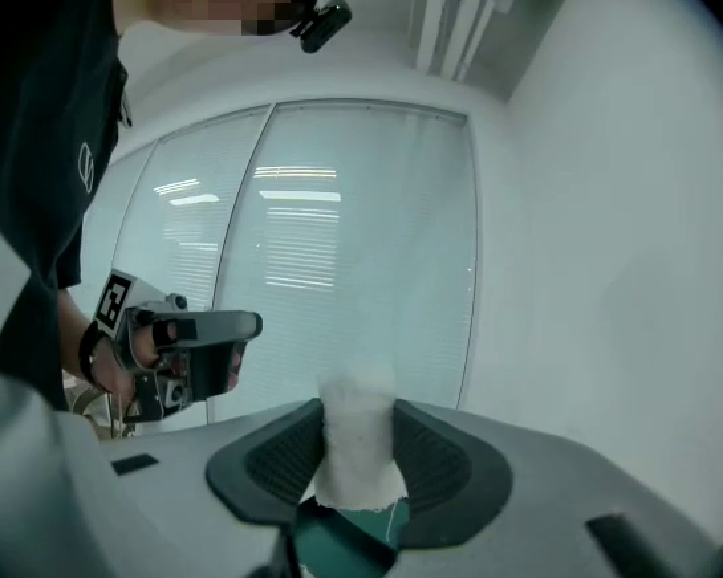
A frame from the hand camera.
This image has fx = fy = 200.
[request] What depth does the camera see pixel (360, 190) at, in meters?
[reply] Roughly 0.815 m.
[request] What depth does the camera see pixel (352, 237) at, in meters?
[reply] Roughly 0.780 m.
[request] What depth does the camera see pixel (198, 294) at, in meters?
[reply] Roughly 0.769 m.
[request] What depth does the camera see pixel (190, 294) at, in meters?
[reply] Roughly 0.771 m.
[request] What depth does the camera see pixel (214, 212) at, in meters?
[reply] Roughly 0.836 m.
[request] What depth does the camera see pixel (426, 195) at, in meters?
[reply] Roughly 0.793 m.
